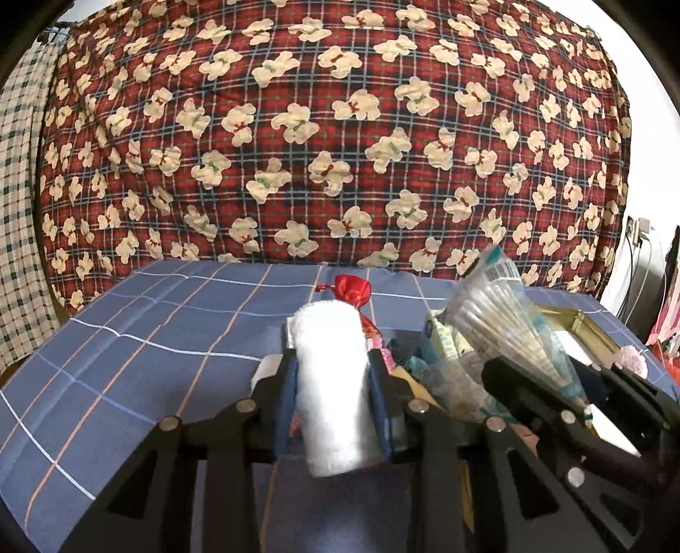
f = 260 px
Prompt: Along the camera's viewing axis, how much farther is pixel (143, 226) than the worktop @ (140, 332) in centimetres?
Response: 20.3

Prompt: What's the front-to-back distance from the white towel roll @ (332, 366) to pixel (478, 108), relative to the camera in centimetres?
Response: 22.4

Prompt: In this picture, how far from the camera is pixel (394, 336) in centimetres?
Response: 30.5

Prompt: Compare the depth of pixel (368, 381) and pixel (440, 162); which is closer to the camera?
Response: pixel (368, 381)

Prompt: How far from the camera would you say pixel (289, 209) is in centimetres?
Response: 42.5

